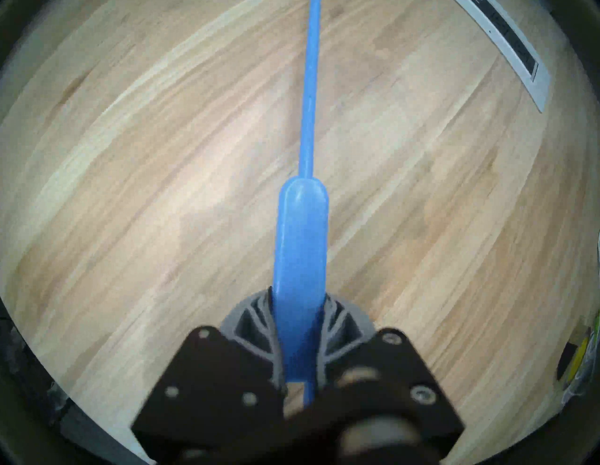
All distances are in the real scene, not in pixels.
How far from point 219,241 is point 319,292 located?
6.7cm

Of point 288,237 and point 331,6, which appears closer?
point 288,237

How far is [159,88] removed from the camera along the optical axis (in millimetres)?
123

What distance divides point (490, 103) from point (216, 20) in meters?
0.23

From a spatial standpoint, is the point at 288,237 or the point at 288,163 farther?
the point at 288,163

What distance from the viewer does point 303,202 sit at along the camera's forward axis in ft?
0.36

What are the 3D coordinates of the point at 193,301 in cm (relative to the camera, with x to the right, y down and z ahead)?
(-6.4, 4.1, 13.2)

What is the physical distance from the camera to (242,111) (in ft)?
0.44

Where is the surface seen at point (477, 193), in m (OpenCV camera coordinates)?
(0.142, -0.031, 0.167)

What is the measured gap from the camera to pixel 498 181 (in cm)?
17.2

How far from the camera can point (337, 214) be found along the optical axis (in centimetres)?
14.6

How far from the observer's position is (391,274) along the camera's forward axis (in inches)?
6.09

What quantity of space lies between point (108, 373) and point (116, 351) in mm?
20

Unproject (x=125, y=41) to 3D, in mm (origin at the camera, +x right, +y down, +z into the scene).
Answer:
(-119, -129, 116)

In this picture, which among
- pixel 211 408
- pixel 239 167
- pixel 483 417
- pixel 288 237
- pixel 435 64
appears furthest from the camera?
pixel 483 417

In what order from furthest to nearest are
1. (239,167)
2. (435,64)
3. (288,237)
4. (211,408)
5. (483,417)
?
(483,417) > (435,64) > (239,167) > (288,237) > (211,408)

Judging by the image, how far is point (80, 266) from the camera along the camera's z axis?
4.64 inches

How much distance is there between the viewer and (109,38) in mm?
113

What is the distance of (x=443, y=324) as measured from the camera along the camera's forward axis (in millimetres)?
165

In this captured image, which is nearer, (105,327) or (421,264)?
(105,327)

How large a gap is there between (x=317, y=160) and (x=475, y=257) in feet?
0.49

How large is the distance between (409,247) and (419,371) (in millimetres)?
108

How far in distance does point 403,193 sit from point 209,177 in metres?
0.13
